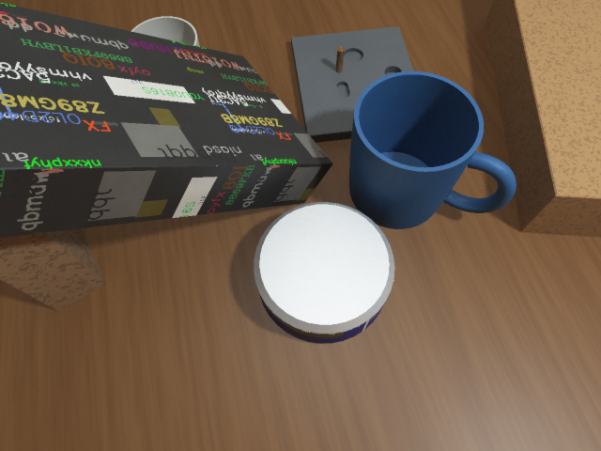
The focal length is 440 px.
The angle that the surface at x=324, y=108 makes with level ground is 0 deg.
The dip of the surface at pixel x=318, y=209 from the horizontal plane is 1 deg.
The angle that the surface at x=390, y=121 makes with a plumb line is 3 deg.
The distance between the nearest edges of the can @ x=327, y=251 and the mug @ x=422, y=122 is 12 millimetres.
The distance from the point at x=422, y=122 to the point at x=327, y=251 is 117 millimetres.
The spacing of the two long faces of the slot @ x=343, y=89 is 9 millimetres.
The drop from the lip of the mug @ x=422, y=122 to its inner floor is 75 millimetres.
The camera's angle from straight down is 27 deg.
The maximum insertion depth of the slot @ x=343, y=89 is 4 millimetres.
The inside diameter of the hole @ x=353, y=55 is 17 millimetres.
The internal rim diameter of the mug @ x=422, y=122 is 69 millimetres.
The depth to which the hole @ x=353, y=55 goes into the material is 4 millimetres.
